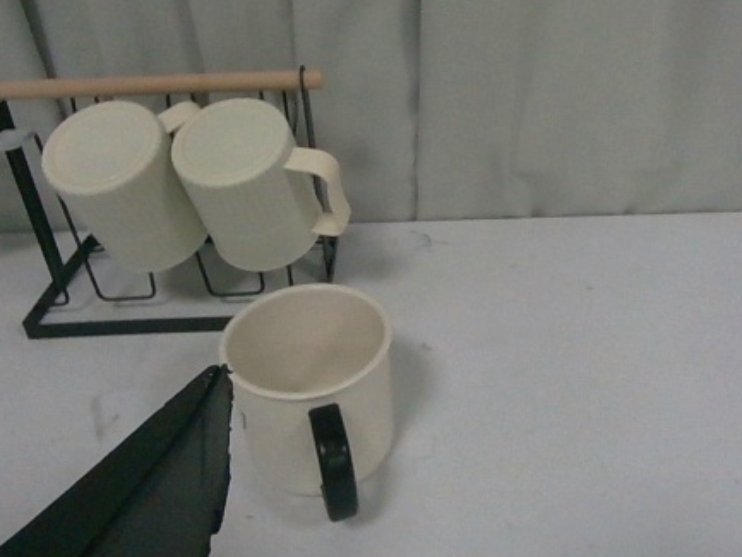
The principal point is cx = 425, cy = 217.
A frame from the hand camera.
### Assuming camera axes x right, y down, z forward, what's the position vector of the small white mug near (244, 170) with respect to the gripper fingertips, in centimeters?
(-11.7, -5.1, 30.9)

### how far away is the cup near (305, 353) from the gripper's fingertips in x, y and z? use centimeters and camera axes x right, y down, z forward, measuring from the fingertips.
(-8.5, 6.5, 33.7)

